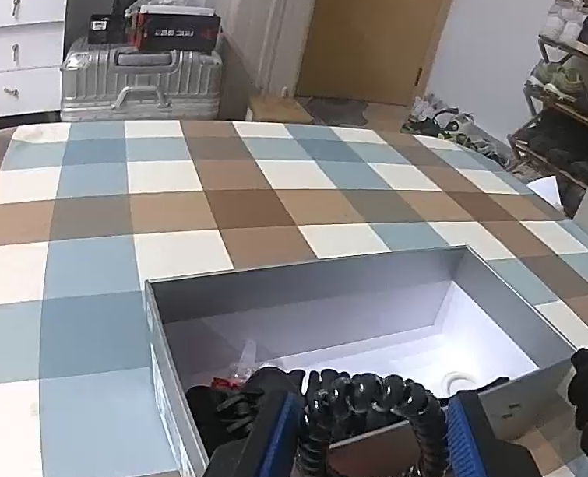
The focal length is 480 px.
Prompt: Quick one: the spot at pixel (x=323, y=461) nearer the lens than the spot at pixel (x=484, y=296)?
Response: Yes

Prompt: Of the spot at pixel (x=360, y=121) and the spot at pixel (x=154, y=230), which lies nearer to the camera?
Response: The spot at pixel (x=154, y=230)

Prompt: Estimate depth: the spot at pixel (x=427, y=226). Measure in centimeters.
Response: 41.8 centimeters

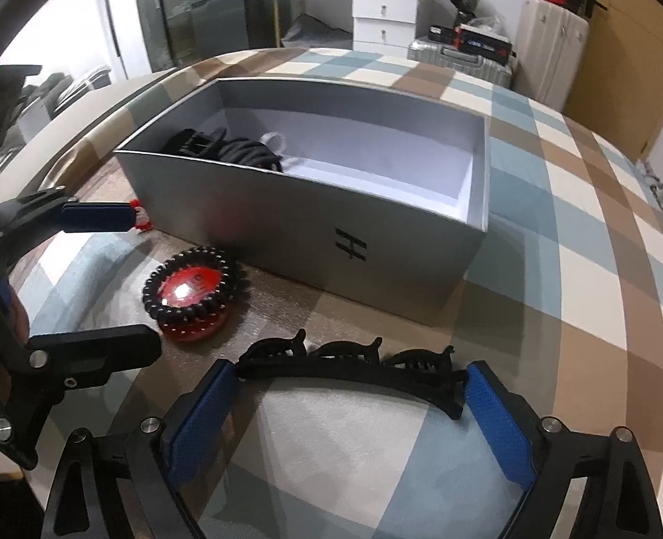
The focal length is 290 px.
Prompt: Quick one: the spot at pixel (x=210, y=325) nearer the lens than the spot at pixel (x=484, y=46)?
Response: Yes

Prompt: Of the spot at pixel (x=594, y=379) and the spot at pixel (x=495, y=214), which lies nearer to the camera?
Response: The spot at pixel (x=594, y=379)

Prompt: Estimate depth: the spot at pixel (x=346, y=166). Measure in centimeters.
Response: 18.9 centimeters

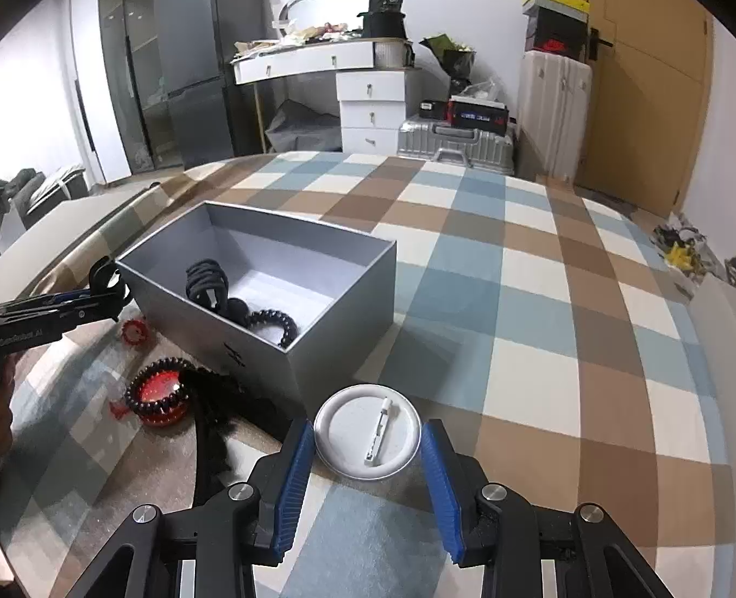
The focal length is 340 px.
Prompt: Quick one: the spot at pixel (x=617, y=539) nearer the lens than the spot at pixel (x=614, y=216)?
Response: Yes

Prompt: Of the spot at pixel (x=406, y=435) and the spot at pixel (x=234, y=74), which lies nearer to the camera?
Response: The spot at pixel (x=406, y=435)

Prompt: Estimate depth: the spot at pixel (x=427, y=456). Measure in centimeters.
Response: 9.8 centimeters

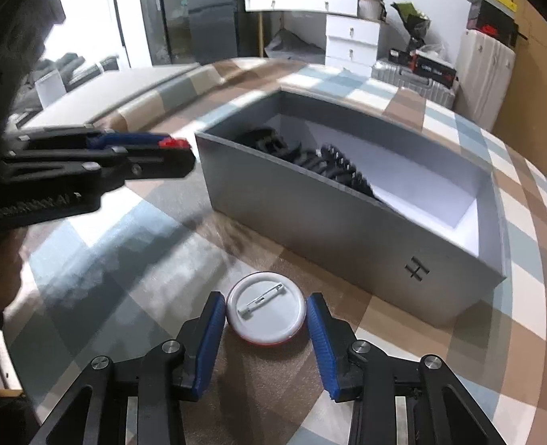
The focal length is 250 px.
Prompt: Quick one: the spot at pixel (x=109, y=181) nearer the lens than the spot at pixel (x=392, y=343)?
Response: Yes

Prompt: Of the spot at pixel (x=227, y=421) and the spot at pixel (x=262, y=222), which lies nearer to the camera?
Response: The spot at pixel (x=227, y=421)

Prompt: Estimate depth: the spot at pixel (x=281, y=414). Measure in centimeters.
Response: 9.4 centimeters

